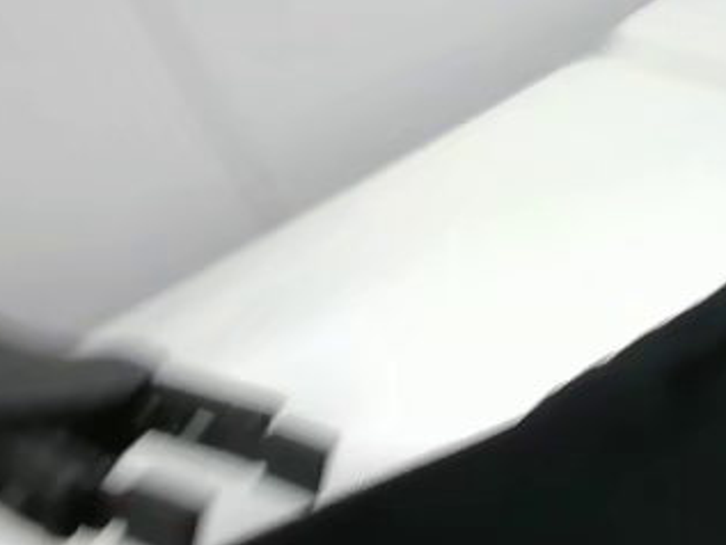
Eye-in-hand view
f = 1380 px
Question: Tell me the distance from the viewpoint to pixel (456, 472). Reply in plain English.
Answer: It's 49 cm away.

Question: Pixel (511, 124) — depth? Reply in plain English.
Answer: About 74 cm from the camera.

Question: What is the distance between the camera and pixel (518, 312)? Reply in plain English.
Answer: Pixel (518, 312) sits about 57 cm away.

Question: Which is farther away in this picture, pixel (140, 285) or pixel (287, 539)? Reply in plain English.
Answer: Pixel (140, 285) is farther.

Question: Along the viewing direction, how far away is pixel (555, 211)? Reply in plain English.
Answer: Close to 63 cm.

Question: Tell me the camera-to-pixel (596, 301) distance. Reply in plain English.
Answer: Pixel (596, 301) sits about 55 cm away.

